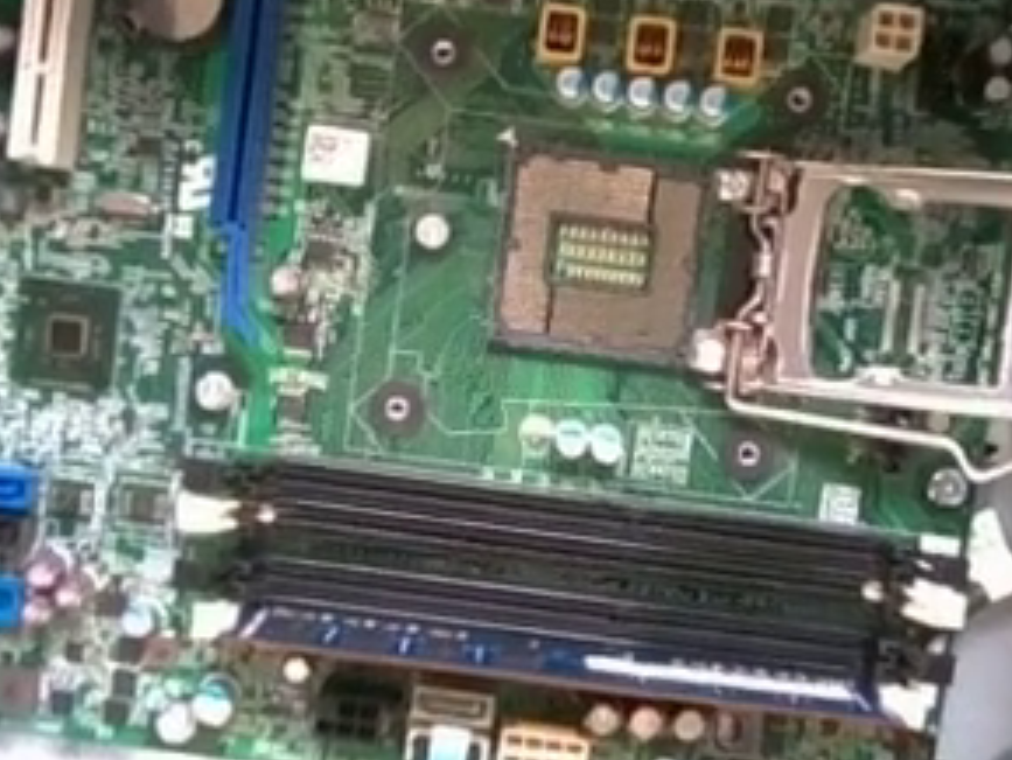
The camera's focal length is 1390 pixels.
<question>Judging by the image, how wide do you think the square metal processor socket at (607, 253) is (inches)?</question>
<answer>roughly 1.6 inches</answer>
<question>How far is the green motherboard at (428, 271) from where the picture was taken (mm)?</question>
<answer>roughly 294 millimeters</answer>
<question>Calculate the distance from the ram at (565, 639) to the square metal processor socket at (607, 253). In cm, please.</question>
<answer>roughly 8.2 centimeters</answer>
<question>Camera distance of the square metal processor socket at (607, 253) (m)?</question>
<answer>roughly 0.293 meters</answer>
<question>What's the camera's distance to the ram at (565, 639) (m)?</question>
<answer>roughly 0.292 meters</answer>
